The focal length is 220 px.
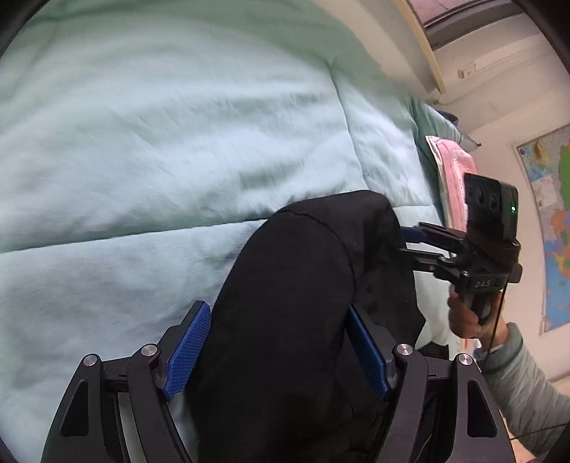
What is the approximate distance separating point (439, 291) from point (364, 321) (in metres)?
0.387

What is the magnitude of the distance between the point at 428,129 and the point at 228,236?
60.9cm

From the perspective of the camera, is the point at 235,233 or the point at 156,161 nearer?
the point at 156,161

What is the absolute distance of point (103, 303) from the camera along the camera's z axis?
63 mm

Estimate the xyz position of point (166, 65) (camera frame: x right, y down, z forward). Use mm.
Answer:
(-74, -107, 99)

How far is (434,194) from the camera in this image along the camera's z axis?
0.504 m

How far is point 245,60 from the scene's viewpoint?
0.148 metres

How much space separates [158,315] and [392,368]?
9.2 cm

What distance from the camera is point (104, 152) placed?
0.073m

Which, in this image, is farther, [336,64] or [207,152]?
[336,64]

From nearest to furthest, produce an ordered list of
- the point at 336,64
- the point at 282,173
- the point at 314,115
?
the point at 282,173 < the point at 314,115 < the point at 336,64

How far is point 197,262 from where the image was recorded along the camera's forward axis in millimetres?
97

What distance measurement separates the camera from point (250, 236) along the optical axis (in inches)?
4.81

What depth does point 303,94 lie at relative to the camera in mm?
193

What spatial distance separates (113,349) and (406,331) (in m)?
0.235

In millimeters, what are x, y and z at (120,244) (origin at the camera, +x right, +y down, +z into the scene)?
(-67, 4, 74)

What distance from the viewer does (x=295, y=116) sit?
0.575 feet
